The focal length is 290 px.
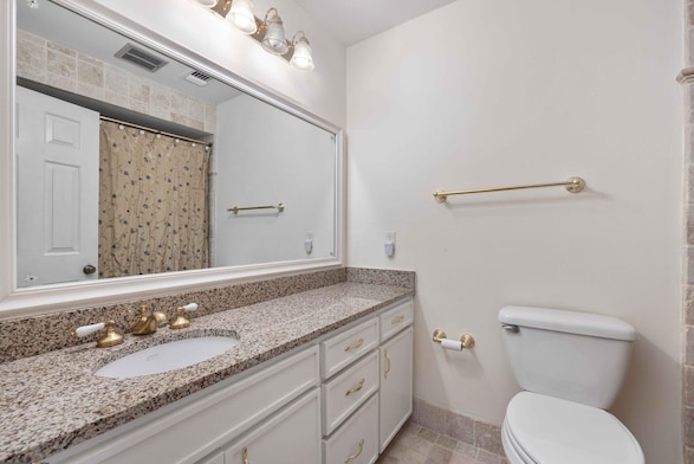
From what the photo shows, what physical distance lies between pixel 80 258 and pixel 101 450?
661mm

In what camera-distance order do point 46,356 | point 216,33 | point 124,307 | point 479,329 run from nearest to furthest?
point 46,356, point 124,307, point 216,33, point 479,329

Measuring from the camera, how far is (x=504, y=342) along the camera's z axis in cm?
135

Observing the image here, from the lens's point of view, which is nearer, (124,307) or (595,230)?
(124,307)

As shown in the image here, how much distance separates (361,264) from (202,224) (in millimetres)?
1027

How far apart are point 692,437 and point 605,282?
636 millimetres

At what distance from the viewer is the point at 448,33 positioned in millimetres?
1661

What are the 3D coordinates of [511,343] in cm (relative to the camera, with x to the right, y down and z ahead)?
(74, 50, 130)

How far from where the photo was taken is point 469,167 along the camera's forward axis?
1.59 m

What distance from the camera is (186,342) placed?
1.03m

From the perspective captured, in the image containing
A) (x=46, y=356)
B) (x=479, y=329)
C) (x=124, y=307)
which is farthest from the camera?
(x=479, y=329)

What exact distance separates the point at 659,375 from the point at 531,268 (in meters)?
0.61

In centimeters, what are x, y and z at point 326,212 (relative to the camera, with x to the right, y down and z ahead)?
(-13, -13, 194)

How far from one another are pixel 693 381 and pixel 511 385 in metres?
0.66

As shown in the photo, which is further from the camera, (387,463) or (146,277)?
(387,463)

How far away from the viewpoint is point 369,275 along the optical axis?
6.32 feet

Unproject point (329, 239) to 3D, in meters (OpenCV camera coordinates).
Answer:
(-0.11, 0.05, 1.93)

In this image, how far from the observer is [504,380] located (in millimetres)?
1486

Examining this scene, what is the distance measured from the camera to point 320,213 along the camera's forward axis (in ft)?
6.24

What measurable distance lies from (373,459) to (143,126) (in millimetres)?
1721

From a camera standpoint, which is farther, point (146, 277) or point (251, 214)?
point (251, 214)

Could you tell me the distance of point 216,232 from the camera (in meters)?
1.34

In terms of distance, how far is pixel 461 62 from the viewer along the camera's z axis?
63.9 inches
